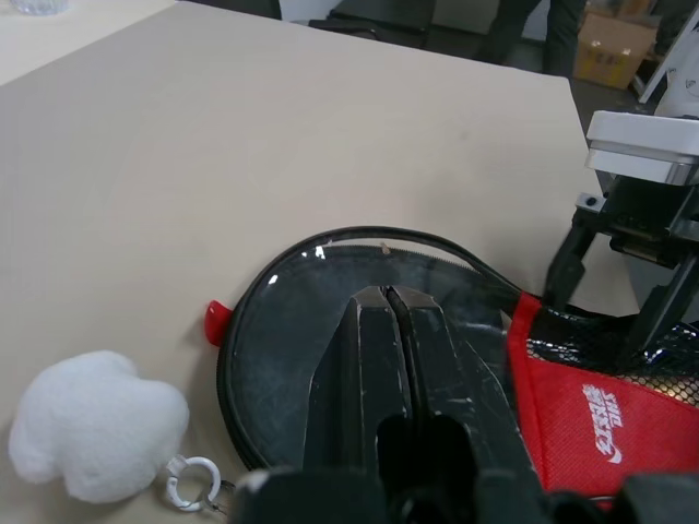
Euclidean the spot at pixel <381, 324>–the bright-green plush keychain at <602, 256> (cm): Not in view
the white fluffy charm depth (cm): 15.7
